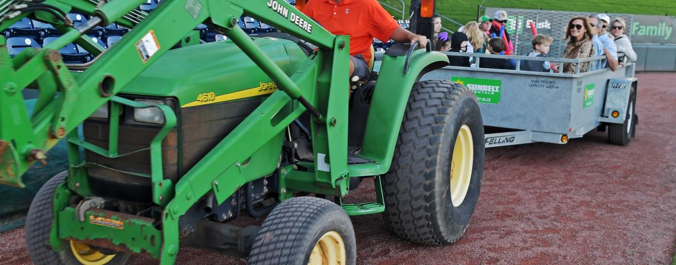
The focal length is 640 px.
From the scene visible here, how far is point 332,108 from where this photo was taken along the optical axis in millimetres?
3318

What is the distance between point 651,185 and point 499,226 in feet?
7.26

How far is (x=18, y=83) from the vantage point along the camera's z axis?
2131 millimetres

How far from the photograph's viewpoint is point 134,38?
2.36 meters

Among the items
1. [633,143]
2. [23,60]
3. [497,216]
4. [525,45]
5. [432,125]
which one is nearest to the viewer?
[23,60]

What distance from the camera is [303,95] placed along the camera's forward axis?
3.18 m

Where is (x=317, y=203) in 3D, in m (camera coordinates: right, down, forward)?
(-0.10, 0.33, 3.03)

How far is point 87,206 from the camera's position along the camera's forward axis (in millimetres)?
2916

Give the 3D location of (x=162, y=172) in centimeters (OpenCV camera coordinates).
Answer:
(-77, 18, 280)

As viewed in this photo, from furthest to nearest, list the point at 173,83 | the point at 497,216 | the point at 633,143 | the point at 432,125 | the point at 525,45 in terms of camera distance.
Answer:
the point at 525,45 > the point at 633,143 > the point at 497,216 > the point at 432,125 > the point at 173,83

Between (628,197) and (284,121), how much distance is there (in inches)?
148

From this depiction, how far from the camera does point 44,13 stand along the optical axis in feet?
10.1

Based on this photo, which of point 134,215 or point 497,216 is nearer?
point 134,215

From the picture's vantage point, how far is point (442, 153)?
3.81m

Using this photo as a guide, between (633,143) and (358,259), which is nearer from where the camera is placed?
(358,259)

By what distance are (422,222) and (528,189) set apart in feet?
7.55

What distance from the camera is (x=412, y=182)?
379 cm

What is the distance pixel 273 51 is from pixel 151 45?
1.05 meters

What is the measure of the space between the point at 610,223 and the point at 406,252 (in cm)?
179

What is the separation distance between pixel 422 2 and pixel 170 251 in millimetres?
3647

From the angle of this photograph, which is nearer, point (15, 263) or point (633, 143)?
point (15, 263)

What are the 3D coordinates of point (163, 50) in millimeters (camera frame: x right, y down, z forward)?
(-677, -317, 2482)

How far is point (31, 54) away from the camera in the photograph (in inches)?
86.0
